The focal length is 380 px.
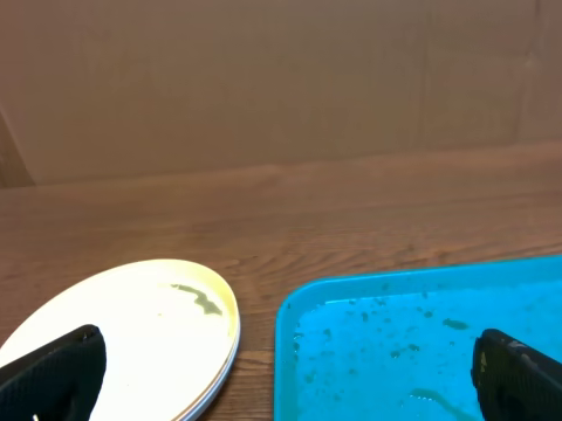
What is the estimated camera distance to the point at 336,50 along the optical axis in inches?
21.31

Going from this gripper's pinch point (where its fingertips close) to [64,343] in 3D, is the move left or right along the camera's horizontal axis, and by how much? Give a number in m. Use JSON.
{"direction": "left", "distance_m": 0.047}

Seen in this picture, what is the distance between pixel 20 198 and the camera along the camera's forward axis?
2.063 feet

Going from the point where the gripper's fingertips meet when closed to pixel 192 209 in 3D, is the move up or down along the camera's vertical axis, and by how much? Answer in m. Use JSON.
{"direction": "up", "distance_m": 0.035}

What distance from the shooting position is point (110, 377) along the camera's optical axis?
0.29m

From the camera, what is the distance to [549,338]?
0.27 m

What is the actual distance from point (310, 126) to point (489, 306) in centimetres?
38.1

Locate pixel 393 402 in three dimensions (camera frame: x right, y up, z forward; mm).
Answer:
(75, -127, 247)

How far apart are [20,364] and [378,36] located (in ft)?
1.85

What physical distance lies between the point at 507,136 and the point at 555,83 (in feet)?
0.31

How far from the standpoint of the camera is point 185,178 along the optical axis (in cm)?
61.5

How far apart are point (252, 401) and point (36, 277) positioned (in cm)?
30.6

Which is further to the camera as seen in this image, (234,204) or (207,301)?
(234,204)

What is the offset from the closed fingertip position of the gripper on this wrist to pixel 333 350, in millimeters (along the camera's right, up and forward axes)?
(39, -73, 194)

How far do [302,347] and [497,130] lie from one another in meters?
0.49

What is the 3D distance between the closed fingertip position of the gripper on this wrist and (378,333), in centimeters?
22.5

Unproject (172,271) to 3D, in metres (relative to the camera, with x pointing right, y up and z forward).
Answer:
(-0.100, -0.057, 0.355)

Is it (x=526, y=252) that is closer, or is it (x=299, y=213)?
(x=526, y=252)

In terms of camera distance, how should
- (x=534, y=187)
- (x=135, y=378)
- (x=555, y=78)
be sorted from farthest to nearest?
(x=555, y=78) > (x=534, y=187) > (x=135, y=378)

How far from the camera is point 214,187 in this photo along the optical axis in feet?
1.88

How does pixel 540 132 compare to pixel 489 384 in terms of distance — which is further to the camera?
pixel 540 132

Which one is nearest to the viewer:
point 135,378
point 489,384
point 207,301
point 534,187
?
point 489,384

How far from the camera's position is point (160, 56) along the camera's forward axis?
0.56 meters

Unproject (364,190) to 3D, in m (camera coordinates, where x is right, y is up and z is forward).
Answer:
(0.114, 0.028, 0.514)

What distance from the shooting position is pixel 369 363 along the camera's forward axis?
0.905 ft

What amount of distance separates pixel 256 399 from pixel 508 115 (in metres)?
0.55

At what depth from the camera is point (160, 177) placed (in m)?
0.63
